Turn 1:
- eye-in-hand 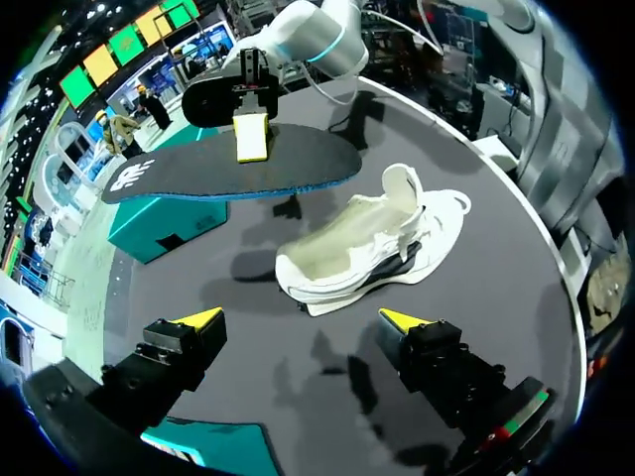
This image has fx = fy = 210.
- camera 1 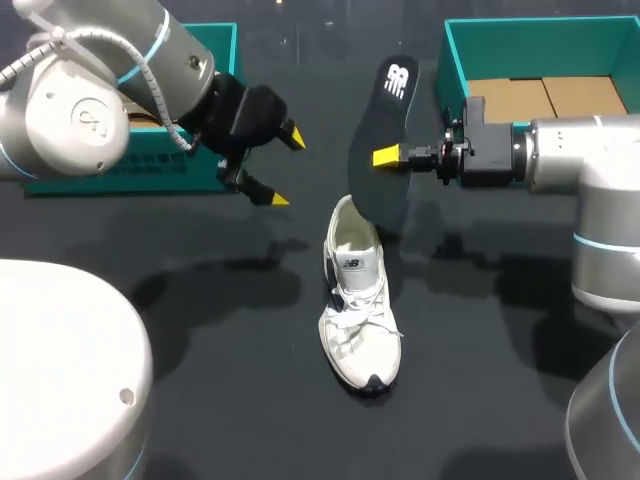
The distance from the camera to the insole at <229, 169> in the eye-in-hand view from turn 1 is 14 cm.
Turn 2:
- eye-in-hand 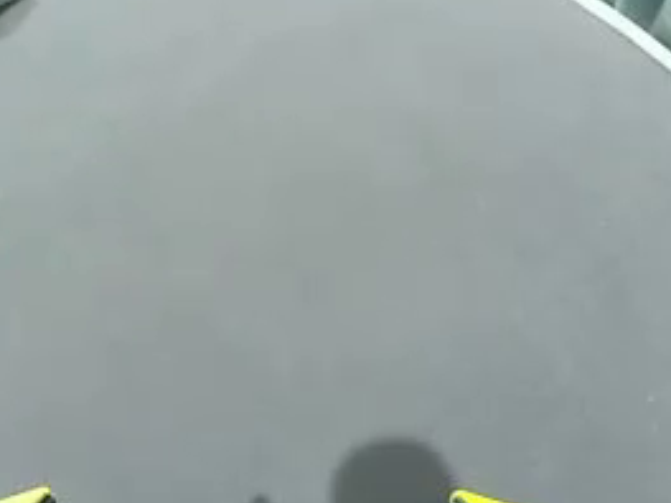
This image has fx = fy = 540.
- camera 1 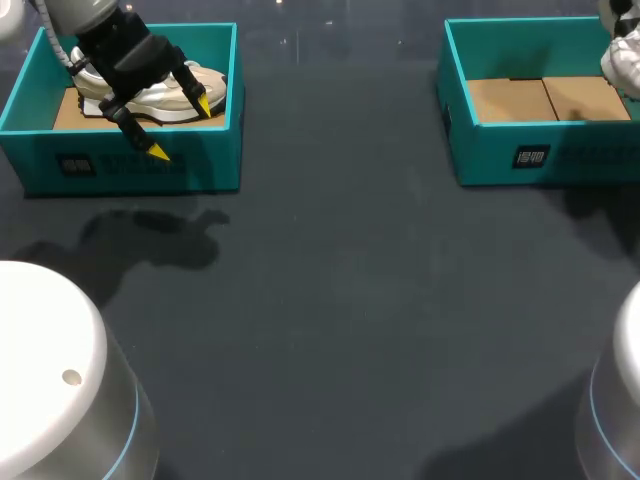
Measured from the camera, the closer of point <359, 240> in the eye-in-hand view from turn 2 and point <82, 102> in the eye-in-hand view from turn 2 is point <359, 240> in the eye-in-hand view from turn 2.
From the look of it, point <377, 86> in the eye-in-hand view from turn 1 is 65 cm from the camera.
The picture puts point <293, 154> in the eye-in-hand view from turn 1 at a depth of 15 cm.
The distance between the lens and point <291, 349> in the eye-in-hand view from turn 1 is 27 cm.
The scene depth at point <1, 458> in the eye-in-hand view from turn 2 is 30 cm.
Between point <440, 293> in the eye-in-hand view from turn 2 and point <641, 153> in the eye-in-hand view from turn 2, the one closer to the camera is point <440, 293> in the eye-in-hand view from turn 2.
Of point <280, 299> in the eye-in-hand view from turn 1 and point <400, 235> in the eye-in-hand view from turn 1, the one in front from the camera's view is point <400, 235> in the eye-in-hand view from turn 1.
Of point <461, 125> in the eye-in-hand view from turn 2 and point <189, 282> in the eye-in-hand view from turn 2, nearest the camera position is point <189, 282> in the eye-in-hand view from turn 2.
